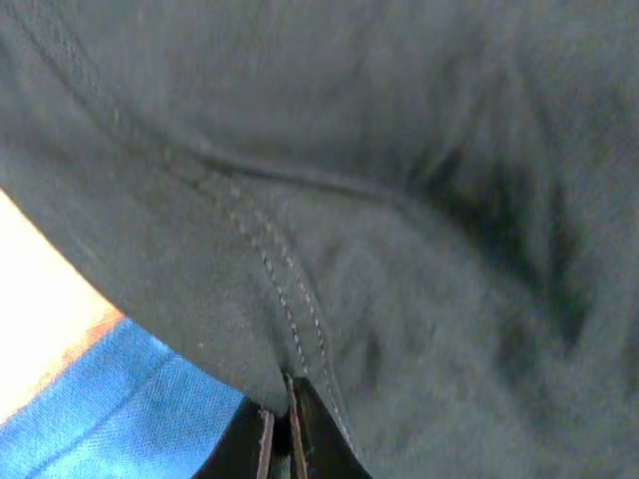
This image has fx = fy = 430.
Q: The surface at (634, 260): more than 6.7 cm from the lens or not? Answer yes or no.
A: yes
Q: Could you estimate how far the surface at (349, 273) is from the camera? (Unit: centimeters)
A: I'd estimate 13.6 cm.
Q: Can you tell how far the surface at (289, 28) is from the camera? (Unit: centimeters)
A: Maybe 12.5 cm.
Q: Which is the more faraway one, the surface at (559, 264) or the surface at (253, 294)?
A: The surface at (559, 264) lies farther out.
Q: Give me the depth of the surface at (630, 116). (Unit: centimeters)
A: Estimated at 14.8 cm.
Q: From the camera's point of view, is the surface at (24, 304) more than 6 cm away? Answer yes or no.
A: yes
